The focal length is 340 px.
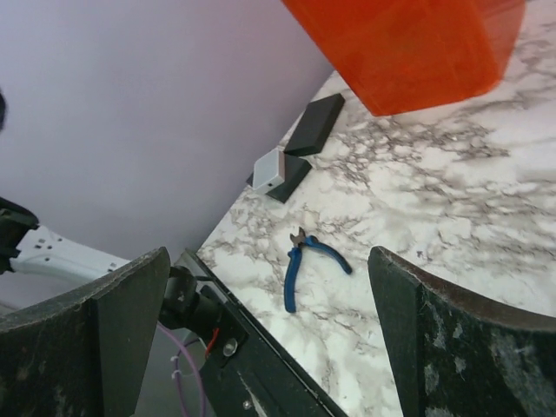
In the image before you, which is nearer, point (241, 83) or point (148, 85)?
point (148, 85)

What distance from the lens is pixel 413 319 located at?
9.8 centimetres

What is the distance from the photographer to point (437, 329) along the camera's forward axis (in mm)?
84

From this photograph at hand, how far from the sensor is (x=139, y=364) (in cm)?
11.9

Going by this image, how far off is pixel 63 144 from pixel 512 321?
2.628 ft

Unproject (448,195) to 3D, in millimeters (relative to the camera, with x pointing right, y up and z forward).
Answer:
(227, 22, 457)

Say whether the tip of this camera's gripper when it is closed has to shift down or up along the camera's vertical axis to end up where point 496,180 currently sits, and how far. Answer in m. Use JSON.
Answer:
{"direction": "up", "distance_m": 0.058}

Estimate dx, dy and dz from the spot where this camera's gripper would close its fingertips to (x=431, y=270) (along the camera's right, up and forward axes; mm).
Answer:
(189, -53, 262)

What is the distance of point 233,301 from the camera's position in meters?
0.625

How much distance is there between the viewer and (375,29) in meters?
0.497

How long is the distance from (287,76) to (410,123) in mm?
424

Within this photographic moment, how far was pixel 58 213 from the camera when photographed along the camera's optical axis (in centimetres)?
70.7

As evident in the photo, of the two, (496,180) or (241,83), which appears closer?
(496,180)

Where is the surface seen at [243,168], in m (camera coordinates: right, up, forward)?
(-0.097, 0.110, 0.896)

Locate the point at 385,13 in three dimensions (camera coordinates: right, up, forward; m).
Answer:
(0.145, 0.274, 0.467)

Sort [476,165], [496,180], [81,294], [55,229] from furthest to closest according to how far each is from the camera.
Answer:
[55,229] > [476,165] > [496,180] > [81,294]

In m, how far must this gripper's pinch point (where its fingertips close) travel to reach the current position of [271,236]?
0.519

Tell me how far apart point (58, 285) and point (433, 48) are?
0.835 meters

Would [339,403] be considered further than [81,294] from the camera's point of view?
Yes

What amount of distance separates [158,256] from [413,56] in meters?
0.511

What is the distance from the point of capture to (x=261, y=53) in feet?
2.786

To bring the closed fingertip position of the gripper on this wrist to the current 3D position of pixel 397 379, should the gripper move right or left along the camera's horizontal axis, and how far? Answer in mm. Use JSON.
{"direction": "right", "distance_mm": 46}

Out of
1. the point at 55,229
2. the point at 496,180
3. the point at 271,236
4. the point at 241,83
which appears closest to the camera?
the point at 496,180

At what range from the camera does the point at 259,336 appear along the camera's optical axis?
20.96 inches

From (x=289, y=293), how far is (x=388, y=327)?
41.7 cm

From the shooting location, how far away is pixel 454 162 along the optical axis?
18.94 inches

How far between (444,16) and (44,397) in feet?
1.773
